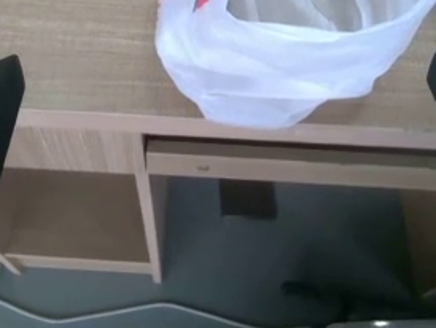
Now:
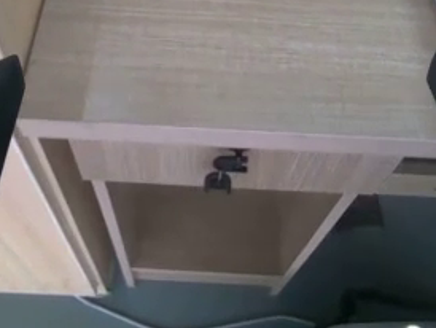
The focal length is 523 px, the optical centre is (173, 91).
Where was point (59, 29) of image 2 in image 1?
out of view
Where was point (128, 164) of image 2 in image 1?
out of view
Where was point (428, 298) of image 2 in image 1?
[313, 287]
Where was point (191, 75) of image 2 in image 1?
out of view
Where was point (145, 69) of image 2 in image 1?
out of view
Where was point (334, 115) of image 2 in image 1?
[40, 89]
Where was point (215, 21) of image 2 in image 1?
out of view
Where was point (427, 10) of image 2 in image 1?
out of view
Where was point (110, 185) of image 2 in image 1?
out of view
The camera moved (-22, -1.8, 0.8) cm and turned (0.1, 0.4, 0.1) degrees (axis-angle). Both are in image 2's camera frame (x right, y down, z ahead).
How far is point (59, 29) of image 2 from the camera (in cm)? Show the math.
In image 1: out of view, so can't triangulate
Estimated depth ≈ 41.7 cm
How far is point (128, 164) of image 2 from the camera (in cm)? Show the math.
In image 1: out of view, so can't triangulate
Estimated depth ≈ 45.8 cm
